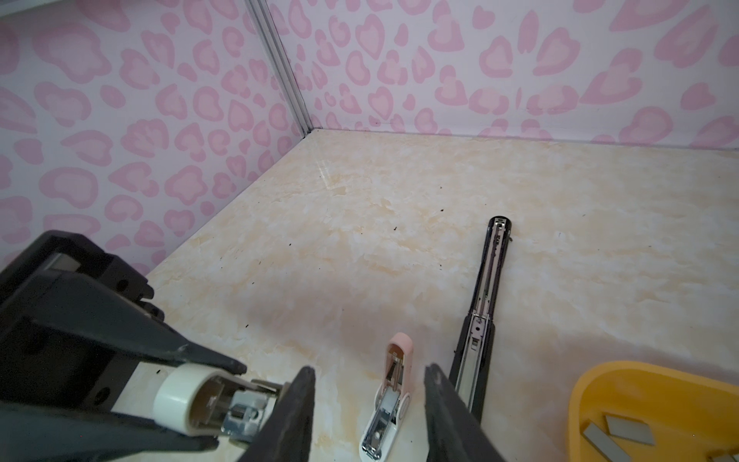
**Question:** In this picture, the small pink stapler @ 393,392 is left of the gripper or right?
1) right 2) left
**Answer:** 1

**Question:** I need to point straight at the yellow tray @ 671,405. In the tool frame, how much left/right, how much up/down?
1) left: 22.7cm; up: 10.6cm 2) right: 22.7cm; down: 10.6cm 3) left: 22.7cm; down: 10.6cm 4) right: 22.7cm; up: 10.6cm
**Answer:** 2

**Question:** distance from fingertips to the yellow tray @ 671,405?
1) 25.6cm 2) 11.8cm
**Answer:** 1

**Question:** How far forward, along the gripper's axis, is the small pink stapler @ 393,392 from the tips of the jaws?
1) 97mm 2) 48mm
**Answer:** 1

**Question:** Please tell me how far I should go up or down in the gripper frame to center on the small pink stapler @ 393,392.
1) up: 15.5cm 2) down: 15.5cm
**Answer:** 2

